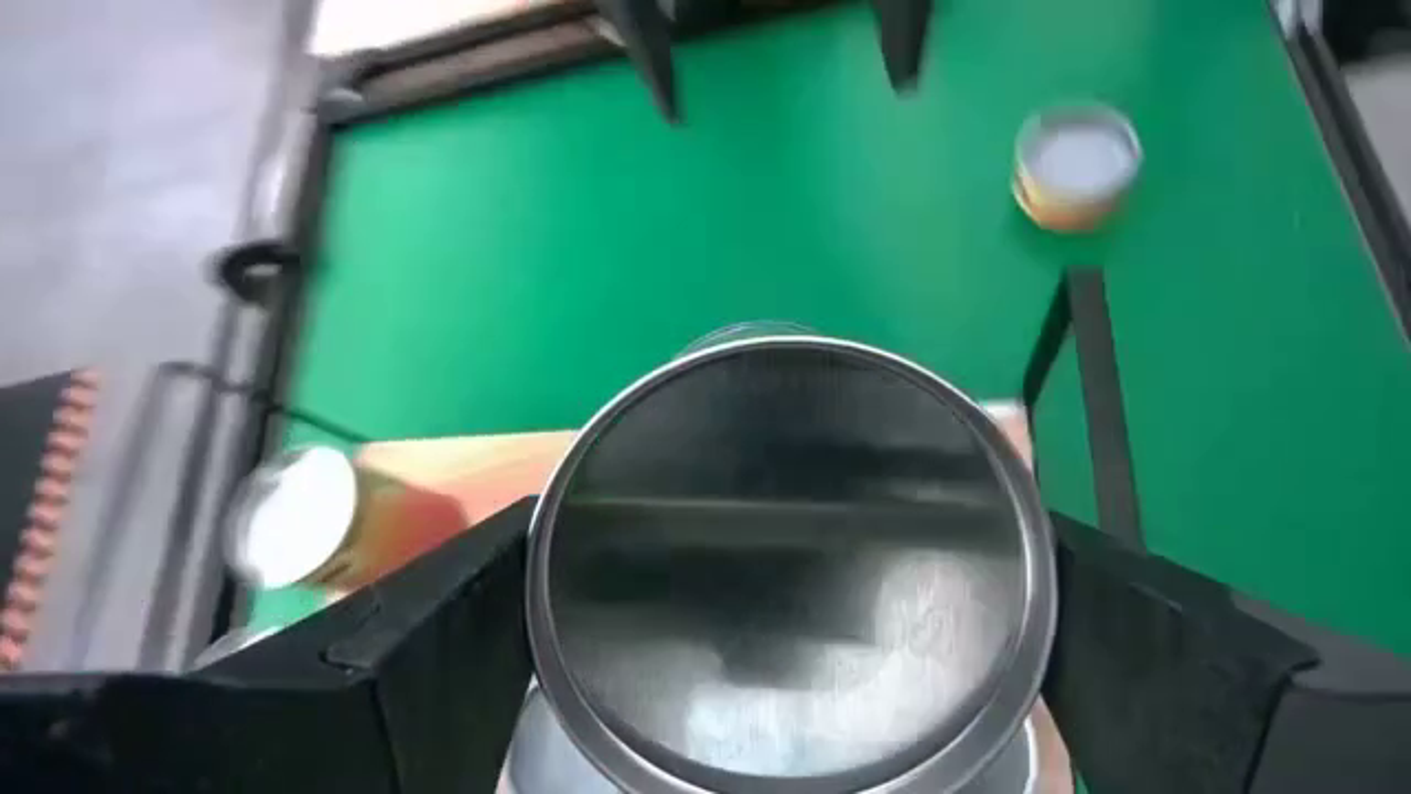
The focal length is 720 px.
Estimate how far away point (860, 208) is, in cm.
47.3
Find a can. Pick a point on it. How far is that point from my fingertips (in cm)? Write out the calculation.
Where the fingertips would meet: at (777, 528), depth: about 11.0 cm
Can: at (1081, 146), depth: about 41.5 cm
Ahead = object depth - fingertip depth = 41.5 - 11.0 = 30.5 cm
Right of the fingertips: about 20.6 cm
Down from the fingertips: about -17.0 cm
Straight-line distance = sqrt(ahead^2 + right^2 + down^2) = sqrt(30.5^2 + 20.6^2 + (-17.0)^2) = 40.5 cm
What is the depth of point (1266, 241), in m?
0.393
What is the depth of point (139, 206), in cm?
209.0
